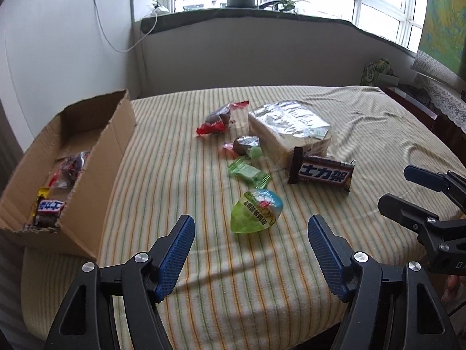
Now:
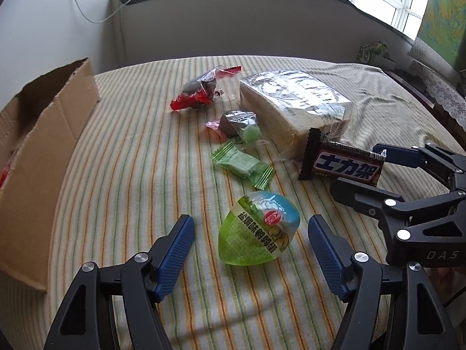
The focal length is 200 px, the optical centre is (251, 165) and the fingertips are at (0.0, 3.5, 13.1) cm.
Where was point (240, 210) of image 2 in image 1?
[244, 200]
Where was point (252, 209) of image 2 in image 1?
[252, 198]
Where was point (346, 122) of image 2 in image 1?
[326, 141]
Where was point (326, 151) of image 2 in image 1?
[306, 162]
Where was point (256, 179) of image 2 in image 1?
[257, 182]
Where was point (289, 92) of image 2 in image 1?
[283, 121]
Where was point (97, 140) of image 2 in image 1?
[140, 155]
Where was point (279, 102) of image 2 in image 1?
[274, 129]
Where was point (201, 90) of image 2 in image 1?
[220, 121]
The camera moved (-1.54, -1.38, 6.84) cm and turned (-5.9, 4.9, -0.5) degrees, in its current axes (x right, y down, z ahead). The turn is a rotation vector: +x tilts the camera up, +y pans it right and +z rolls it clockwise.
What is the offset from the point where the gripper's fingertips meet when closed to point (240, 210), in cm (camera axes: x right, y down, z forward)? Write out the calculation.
Same point in image 1: (244, 200)
Lens distortion: small
With the camera's turn undone = (244, 200) rotated by (5.9, -4.9, 0.5) degrees = (227, 179)
Parallax in y = 179 - 210 = -31 px
Pixels from centre = 179 - 165 = 14 px
Depth = (focal length * move down - pixels from centre * move ahead) / parallax = (200 * (-1.38) - 14 * 6.84) / (-31) = (-276 - 95.76) / (-31) = -371.76 / (-31) = 12.0 cm
Right of the camera = (x - centre x) * depth / focal length = (240 - 251) * 12.0 / 200 = -0.7 cm
Down from the camera = (y - centre y) * depth / focal length = (210 - 165) * 12.0 / 200 = 2.7 cm
Offset = (right, down, depth) - fingertips = (-0.7, 2.7, 12.0) - (0.0, 3.5, 13.1) = (-0.7, -0.8, -1.1) cm
Between the fingers? yes
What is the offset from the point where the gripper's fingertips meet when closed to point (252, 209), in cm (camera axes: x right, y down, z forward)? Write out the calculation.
Same point in image 1: (252, 198)
Lens distortion: small
With the camera's turn undone = (252, 198) rotated by (5.9, -4.9, 0.5) degrees = (235, 177)
Parallax in y = 177 - 209 = -32 px
Pixels from centre = 177 - 165 = 12 px
Depth = (focal length * move down - pixels from centre * move ahead) / parallax = (200 * (-1.38) - 12 * 6.84) / (-32) = (-276 - 82.08) / (-32) = -358.08 / (-32) = 11.2 cm
Right of the camera = (x - centre x) * depth / focal length = (252 - 251) * 11.2 / 200 = 0.1 cm
Down from the camera = (y - centre y) * depth / focal length = (209 - 165) * 11.2 / 200 = 2.5 cm
Offset = (right, down, depth) - fingertips = (0.1, 2.5, 11.2) - (0.0, 3.5, 13.1) = (0.1, -1.0, -1.9) cm
Between the fingers? maybe
